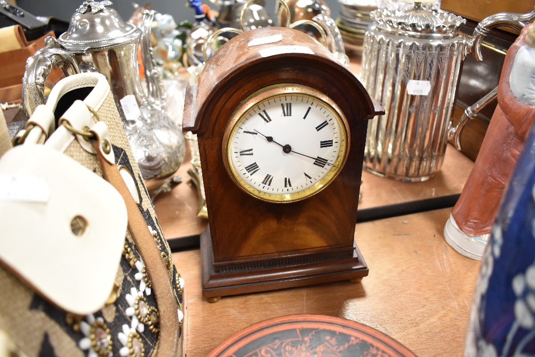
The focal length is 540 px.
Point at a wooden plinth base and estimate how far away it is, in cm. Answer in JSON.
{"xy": [274, 273], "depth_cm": 51.0}
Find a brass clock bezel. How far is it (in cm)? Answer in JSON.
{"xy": [265, 98], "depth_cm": 41.8}
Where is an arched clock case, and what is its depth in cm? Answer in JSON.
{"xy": [279, 162], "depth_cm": 44.9}
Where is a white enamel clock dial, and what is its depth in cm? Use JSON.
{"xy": [285, 143], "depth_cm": 44.2}
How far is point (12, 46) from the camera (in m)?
0.64
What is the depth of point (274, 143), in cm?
44.0
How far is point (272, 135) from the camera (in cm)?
43.8
